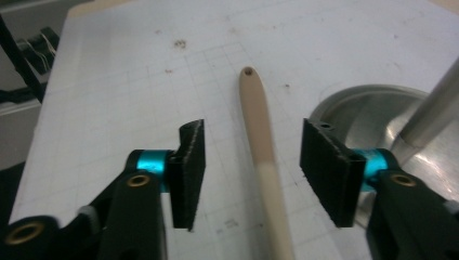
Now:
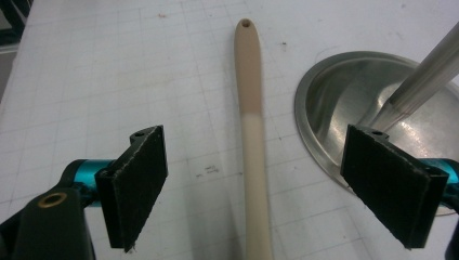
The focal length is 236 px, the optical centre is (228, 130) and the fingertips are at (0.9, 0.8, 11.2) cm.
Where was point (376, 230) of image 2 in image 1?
out of view
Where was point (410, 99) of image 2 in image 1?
[421, 133]
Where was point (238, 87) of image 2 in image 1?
[248, 134]
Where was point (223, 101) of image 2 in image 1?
[235, 150]
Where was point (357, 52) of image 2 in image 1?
[359, 87]
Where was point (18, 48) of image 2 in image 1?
[39, 115]
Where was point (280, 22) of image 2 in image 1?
[280, 65]
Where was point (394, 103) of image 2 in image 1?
[405, 138]
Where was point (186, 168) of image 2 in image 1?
[206, 224]
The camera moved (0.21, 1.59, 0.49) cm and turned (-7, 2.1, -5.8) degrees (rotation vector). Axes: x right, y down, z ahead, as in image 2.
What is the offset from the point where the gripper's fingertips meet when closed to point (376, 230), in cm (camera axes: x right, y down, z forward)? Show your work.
Match in image 1: out of view, so can't triangulate
Depth ~ 13.5 cm
Right of the camera = (x - centre x) * depth / focal length = (376 - 228) * 13.5 / 236 = 8.5 cm
Down from the camera = (y - centre y) * depth / focal length = (230 - 130) * 13.5 / 236 = 5.7 cm
From the fingertips = (right, down, depth) - fingertips = (8.5, 5.7, 13.5) - (0.9, 0.8, 11.2) = (7.6, 4.9, 2.3) cm
Between the fingers? no
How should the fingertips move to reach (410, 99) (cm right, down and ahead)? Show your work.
Match in image 1: (421, 133)
Lens distortion: small
Without the rotation = (421, 133) rotated by (7, -2.1, 5.8) degrees = (407, 123)
Disparity in y = 123 - 99 = 24 px
Pixels from centre = 123 - 130 = -7 px
Depth = (focal length * move down - pixels from centre * move ahead) / disparity = (236 * 1.59 - (-7) * 0.49) / 24 = (375.24 - (-3.43)) / 24 = 378.67 / 24 = 15.8 cm
Right of the camera = (x - centre x) * depth / focal length = (410 - 228) * 15.8 / 236 = 12.2 cm
Down from the camera = (y - centre y) * depth / focal length = (99 - 130) * 15.8 / 236 = -2.1 cm
From the fingertips = (right, down, depth) - fingertips = (12.2, -2.1, 15.8) - (0.9, 0.8, 11.2) = (11.3, -2.9, 4.6) cm
Between the fingers? no
